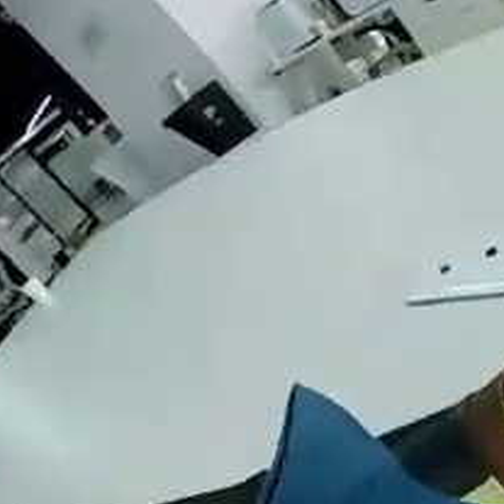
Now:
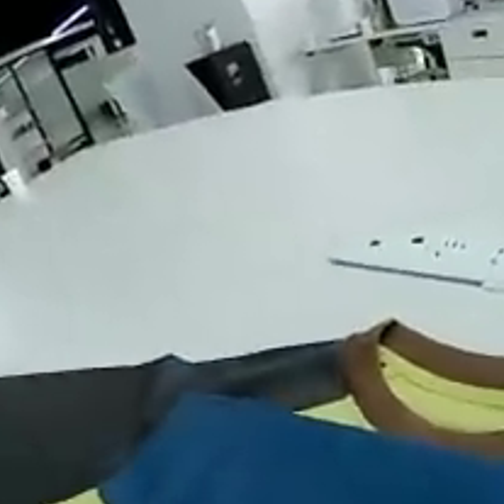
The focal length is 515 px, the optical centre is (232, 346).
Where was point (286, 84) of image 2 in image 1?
[266, 109]
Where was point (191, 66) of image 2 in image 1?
[168, 123]
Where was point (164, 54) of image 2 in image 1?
[139, 118]
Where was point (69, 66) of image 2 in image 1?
[52, 157]
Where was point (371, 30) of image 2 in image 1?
[328, 29]
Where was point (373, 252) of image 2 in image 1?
[448, 280]
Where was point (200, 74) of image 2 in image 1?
[180, 127]
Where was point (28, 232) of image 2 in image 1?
[64, 342]
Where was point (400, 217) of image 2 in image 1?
[456, 229]
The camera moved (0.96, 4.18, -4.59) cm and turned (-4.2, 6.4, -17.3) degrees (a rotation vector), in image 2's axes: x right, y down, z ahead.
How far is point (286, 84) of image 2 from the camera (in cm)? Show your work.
In image 1: (266, 109)
Lens distortion: too large to triangulate
Depth ≈ 242.5 cm
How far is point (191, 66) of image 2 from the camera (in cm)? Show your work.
In image 1: (168, 123)
Lens distortion: too large to triangulate
Depth ≈ 220.8 cm
